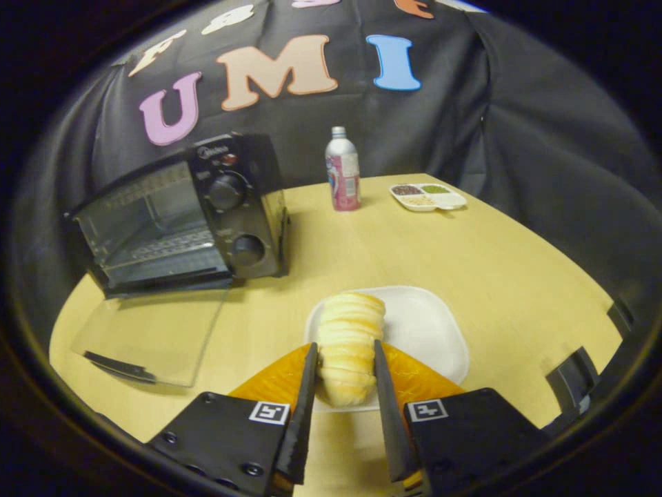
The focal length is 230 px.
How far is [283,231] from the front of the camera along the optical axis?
35.4 centimetres

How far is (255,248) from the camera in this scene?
0.245 meters

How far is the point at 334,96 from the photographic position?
0.523 metres

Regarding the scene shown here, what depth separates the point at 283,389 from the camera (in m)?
0.083

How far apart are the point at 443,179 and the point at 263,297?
0.743 m

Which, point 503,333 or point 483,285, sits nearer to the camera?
point 503,333

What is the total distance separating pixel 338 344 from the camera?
0.426ft

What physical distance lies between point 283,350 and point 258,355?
0.029m

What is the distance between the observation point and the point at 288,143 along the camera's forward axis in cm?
60.8

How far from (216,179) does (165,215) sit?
31.6 cm

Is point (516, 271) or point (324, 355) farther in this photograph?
point (516, 271)

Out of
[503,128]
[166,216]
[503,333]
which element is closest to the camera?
[503,333]

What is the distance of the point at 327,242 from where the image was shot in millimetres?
368

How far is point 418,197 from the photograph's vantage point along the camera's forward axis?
45.7cm

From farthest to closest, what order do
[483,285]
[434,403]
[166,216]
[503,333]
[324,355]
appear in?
[166,216] > [483,285] > [503,333] > [324,355] > [434,403]

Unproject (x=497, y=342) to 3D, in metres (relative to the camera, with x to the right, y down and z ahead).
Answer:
(0.166, 0.107, 0.162)

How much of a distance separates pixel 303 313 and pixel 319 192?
0.441 metres

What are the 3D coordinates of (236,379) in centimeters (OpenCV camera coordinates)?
(-9.7, 14.6, 17.3)

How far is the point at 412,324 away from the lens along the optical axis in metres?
0.199

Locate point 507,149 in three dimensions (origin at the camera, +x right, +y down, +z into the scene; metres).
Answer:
(0.598, -0.409, 0.526)

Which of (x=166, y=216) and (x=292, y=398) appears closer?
(x=292, y=398)

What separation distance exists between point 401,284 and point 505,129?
0.781m
